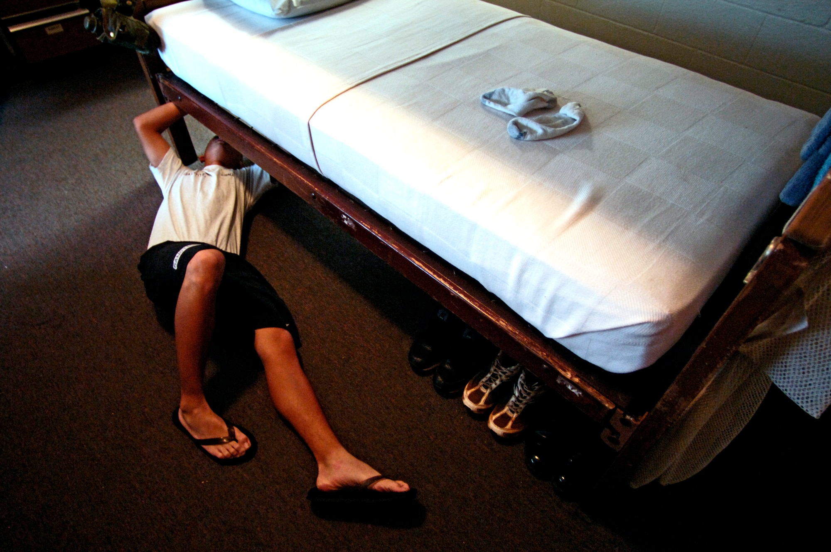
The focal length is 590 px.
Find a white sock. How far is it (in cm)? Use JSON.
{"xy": [546, 124], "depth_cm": 140.1}
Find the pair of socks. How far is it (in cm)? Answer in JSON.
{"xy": [529, 104], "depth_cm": 142.9}
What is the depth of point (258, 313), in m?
1.60
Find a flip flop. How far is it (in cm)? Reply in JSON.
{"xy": [360, 494], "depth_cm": 136.5}
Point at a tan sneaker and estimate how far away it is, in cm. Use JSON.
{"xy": [515, 406], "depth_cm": 150.4}
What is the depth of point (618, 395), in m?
1.16
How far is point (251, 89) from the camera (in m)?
1.65
